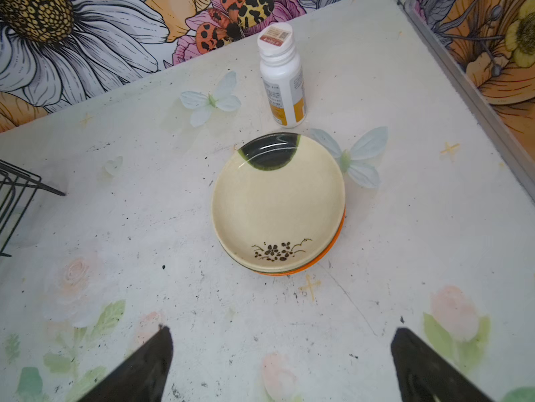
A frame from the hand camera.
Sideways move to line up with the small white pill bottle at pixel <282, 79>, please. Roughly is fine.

right 4 mm

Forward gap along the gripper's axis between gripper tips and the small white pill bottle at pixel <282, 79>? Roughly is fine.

229 mm

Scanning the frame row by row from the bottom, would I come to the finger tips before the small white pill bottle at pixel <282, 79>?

yes

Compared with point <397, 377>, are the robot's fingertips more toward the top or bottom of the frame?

top

